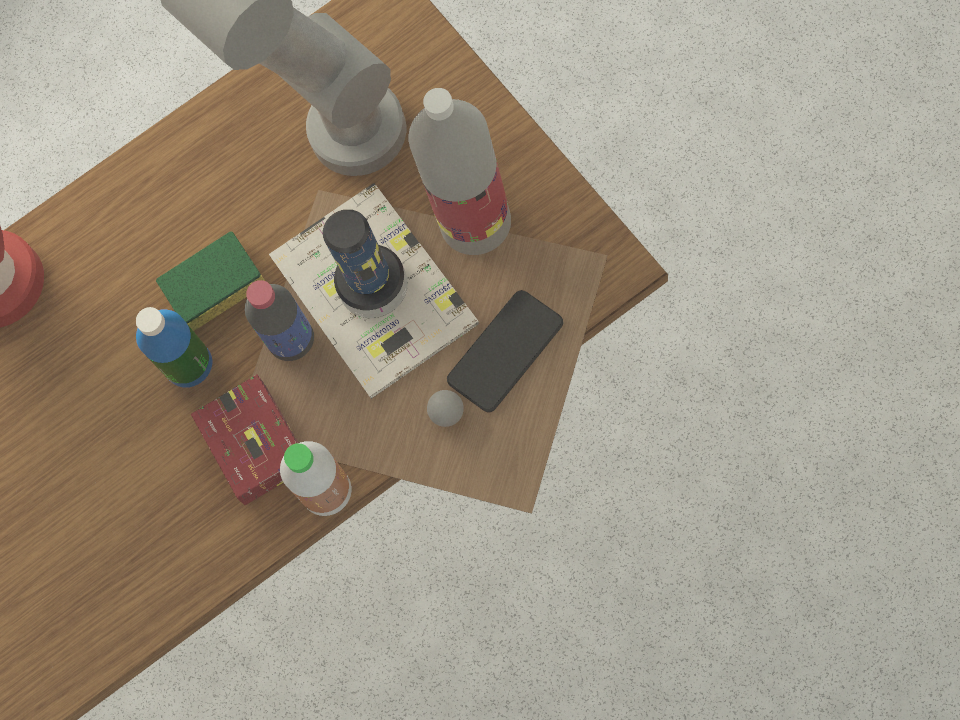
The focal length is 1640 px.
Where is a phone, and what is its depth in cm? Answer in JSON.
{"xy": [505, 351], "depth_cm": 194.0}
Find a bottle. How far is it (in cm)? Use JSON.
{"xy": [278, 320], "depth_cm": 187.4}
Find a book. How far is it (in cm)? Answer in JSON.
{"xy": [389, 334], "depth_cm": 196.4}
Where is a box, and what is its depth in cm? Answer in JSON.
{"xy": [246, 438], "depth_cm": 191.5}
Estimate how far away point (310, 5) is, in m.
3.09
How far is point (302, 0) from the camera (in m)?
3.10
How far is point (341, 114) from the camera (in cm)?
190.2
